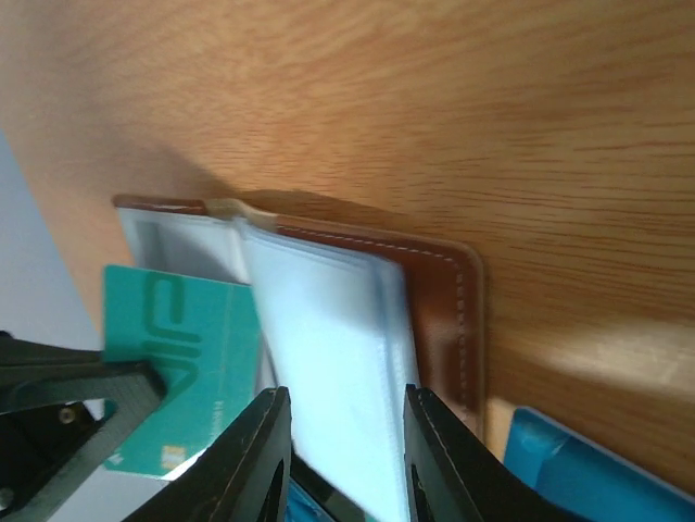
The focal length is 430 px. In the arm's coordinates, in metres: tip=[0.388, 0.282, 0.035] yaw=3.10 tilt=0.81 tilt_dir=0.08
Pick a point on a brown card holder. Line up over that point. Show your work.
Brown card holder: at (442, 271)
Spot straight below the gripper: (386, 379)
Gap right in the image ~ 0.006 m
Gap up in the image ~ 0.030 m
Image right, in the arm's axes = (cos(yaw), sin(yaw)) = (cos(3.10), sin(3.10)) = (-0.999, 0.042)
Image up, in the arm's axes = (-sin(yaw), cos(yaw)) = (-0.042, -0.999)
Move = gap right * image right + gap up * image up = 0.006 * (-0.999, 0.042) + 0.030 * (-0.042, -0.999) = (-0.007, -0.030) m
New position = tip + move = (0.388, 0.282) + (-0.007, -0.030) = (0.381, 0.252) m
Length of the move = sqrt((-0.007)**2 + (-0.030)**2) = 0.031 m
Lined up before the move (within 0.02 m)? 0.031 >= 0.02, so no
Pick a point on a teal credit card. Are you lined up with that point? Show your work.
Teal credit card: at (193, 326)
Spot straight below the gripper: (386, 379)
Gap right in the image ~ -0.070 m
Gap up in the image ~ -0.017 m, after correcting for the viewing angle (in raw pixels, the point is above the landing spot)
Image right, in the arm's axes = (cos(yaw), sin(yaw)) = (cos(3.10), sin(3.10)) = (-0.999, 0.042)
Image up, in the arm's axes = (-sin(yaw), cos(yaw)) = (-0.042, -0.999)
Move = gap right * image right + gap up * image up = -0.070 * (-0.999, 0.042) + (-0.017) * (-0.042, -0.999) = (0.071, 0.014) m
New position = tip + move = (0.388, 0.282) + (0.071, 0.014) = (0.459, 0.296) m
Length of the move = sqrt(0.071**2 + 0.014**2) = 0.072 m
Lined up (within 0.02 m)? 0.072 >= 0.02, so no
